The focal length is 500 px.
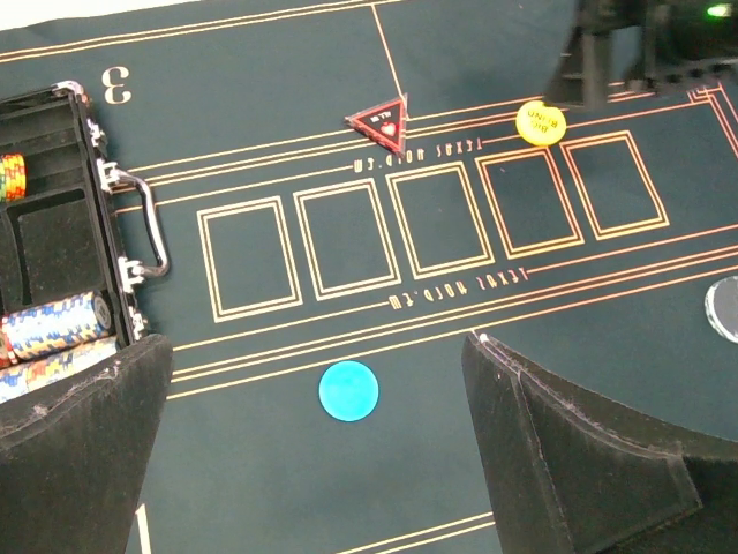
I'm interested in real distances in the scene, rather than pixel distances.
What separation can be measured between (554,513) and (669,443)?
29 millimetres

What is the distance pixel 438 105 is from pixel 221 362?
333 millimetres

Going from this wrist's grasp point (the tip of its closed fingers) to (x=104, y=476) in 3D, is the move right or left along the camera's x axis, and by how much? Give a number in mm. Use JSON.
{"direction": "left", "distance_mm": 40}

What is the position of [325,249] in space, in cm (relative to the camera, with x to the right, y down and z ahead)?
(-4.1, -2.5, 46.2)

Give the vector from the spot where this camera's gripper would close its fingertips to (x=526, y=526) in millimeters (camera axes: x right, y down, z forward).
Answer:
(47, 31, -44)

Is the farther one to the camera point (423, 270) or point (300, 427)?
point (423, 270)

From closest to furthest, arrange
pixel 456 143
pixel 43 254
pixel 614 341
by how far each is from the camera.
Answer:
pixel 43 254
pixel 614 341
pixel 456 143

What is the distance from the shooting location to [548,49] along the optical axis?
55.1cm

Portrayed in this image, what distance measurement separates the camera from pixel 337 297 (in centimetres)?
45.0

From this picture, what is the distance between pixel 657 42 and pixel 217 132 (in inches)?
14.69

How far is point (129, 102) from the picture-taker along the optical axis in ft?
1.60

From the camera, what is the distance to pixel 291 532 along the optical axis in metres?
0.39

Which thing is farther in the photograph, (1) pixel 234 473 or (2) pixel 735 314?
(2) pixel 735 314

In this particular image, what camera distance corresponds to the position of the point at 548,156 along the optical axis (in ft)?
1.68

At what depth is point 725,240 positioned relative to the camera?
0.50m

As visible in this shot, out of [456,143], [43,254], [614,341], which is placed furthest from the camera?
[456,143]

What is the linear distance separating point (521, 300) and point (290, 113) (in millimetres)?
290

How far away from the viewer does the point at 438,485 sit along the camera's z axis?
41.4cm

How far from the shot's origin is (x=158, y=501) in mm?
389

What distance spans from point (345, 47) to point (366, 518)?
45.7cm

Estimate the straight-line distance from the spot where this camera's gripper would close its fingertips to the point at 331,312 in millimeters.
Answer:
299

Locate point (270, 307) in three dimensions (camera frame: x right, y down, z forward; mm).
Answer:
(-89, 27, 442)

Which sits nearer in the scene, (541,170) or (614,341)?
(614,341)

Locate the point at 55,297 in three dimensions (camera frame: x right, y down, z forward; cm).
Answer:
(-27.1, 1.8, 41.6)

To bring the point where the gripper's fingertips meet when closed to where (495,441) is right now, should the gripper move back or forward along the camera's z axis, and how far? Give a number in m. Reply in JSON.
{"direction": "back", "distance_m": 0.026}

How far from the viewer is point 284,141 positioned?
1.610ft

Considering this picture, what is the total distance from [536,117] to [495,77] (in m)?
0.06
